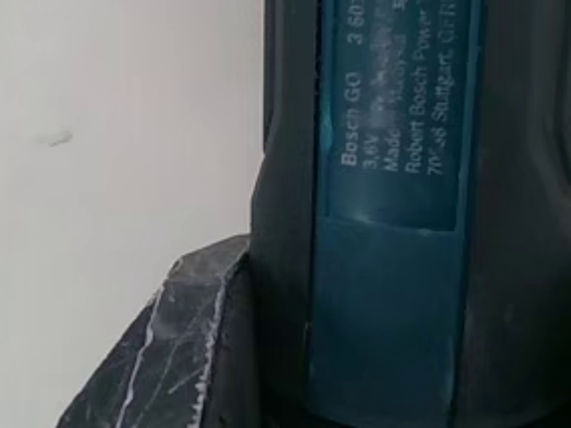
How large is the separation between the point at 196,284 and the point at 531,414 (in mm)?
36

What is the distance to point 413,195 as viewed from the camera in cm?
7.1

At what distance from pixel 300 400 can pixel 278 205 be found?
0.021 metres

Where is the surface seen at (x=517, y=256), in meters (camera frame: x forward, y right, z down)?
(0.072, 0.022, 0.004)

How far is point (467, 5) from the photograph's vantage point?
0.214ft

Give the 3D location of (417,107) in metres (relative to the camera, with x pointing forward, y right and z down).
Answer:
(0.069, 0.012, -0.009)

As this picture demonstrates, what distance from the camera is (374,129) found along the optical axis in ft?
0.232

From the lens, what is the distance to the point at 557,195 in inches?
2.83

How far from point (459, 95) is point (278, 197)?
22 millimetres

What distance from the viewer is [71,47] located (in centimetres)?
12.3

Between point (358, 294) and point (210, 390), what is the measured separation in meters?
0.017

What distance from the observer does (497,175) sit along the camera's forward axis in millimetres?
69

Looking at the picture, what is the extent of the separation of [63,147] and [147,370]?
0.068m

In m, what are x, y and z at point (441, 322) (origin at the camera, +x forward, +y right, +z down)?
(0.074, 0.015, 0.010)

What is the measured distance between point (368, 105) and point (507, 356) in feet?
0.092

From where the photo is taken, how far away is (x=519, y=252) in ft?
0.237

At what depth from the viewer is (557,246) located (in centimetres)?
7.4

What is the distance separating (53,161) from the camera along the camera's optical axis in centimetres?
13.1
